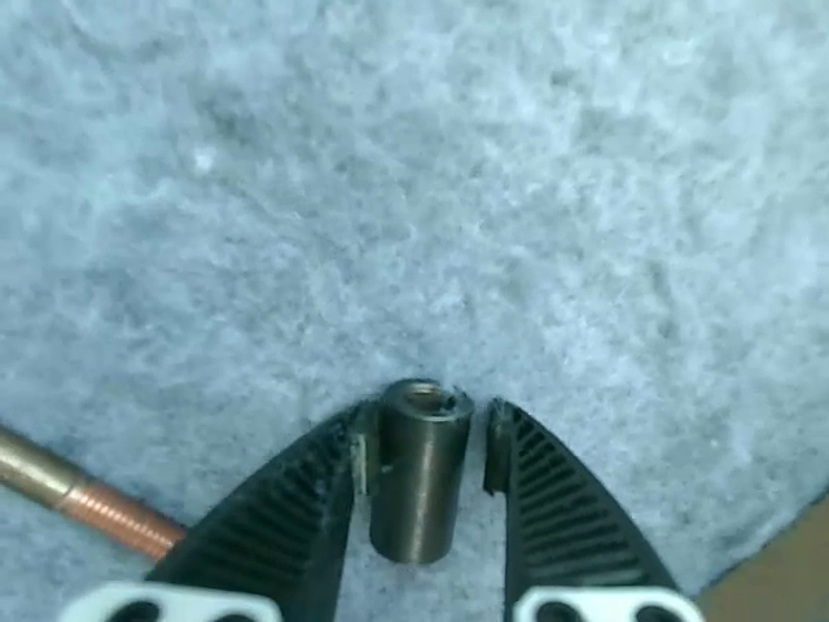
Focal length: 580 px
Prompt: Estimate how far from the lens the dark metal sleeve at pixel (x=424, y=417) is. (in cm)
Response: It's 10.6 cm away.

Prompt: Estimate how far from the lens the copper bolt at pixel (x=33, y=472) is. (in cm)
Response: It's 11.8 cm away.

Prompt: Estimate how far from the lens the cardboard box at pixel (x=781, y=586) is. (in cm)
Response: It's 12.3 cm away.

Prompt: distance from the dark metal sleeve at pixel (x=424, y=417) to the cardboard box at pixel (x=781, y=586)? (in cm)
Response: The distance is about 8.6 cm.

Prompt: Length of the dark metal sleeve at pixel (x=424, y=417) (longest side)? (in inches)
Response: Around 1.4 in, longest side.

